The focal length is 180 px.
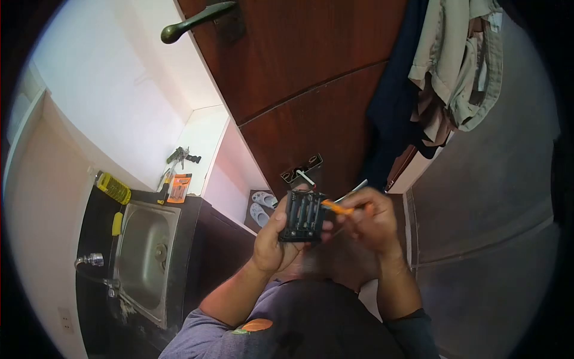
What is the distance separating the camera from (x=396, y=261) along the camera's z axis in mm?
240

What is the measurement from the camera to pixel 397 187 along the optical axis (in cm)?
123.7

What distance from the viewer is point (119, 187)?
0.522m

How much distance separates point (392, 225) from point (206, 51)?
28.6cm

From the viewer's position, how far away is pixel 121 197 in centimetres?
54.5

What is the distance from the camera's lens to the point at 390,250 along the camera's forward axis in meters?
0.227

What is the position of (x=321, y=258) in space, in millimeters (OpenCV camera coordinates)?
(238, 506, 1135)

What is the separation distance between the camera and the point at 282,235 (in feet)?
0.839

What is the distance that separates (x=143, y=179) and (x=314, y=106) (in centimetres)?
69.4

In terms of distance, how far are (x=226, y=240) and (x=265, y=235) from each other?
21.84 inches

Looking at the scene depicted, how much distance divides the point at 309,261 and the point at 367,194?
41.65 inches

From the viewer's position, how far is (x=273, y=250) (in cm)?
24.5

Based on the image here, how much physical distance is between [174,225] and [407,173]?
145.0cm

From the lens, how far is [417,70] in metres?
0.186

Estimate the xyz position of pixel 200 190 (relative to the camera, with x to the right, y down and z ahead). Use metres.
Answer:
(-0.271, 0.027, 0.546)

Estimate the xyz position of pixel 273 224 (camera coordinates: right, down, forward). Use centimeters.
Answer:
(-1.6, 5.8, 25.0)

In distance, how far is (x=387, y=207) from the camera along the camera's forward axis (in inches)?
8.99
